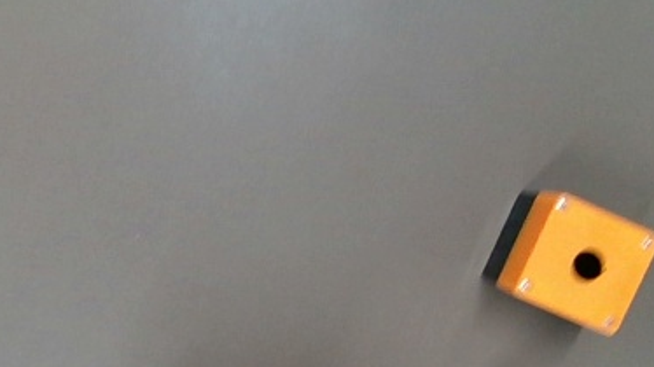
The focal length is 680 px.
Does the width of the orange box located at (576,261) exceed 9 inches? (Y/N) N
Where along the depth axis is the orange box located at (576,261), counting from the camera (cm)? About 45.6 centimeters.
